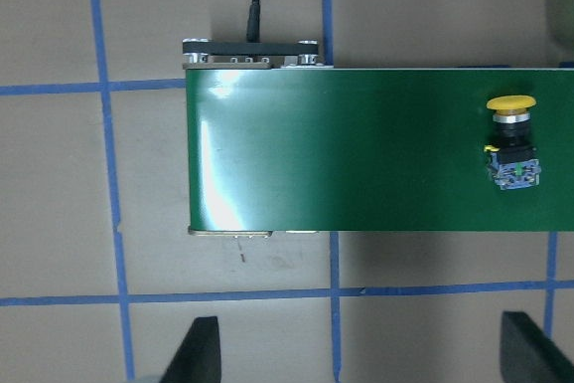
(1) What's the planar correction from the current tool axis to the yellow button near x=506, y=102? No need to be exact.
Solution: Right by 15 cm, up by 8 cm
(2) What is the remaining forward travel for the fingers to reach the yellow button near x=506, y=102? No need to be exact.
Solution: 26 cm
